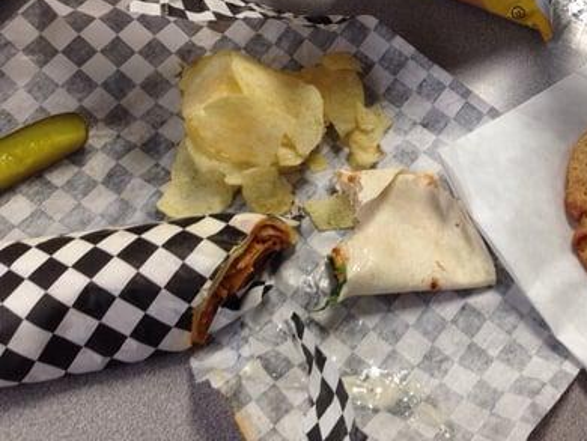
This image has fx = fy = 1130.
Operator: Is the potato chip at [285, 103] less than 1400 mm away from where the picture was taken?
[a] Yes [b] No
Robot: a
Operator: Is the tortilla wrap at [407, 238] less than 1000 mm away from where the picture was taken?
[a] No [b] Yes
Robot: b
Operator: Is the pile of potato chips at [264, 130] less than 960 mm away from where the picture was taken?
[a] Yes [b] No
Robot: a
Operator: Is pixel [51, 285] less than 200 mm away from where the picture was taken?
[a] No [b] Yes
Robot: a
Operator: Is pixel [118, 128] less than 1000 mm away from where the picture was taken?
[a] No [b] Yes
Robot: b
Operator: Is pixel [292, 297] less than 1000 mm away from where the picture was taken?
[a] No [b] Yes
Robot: b
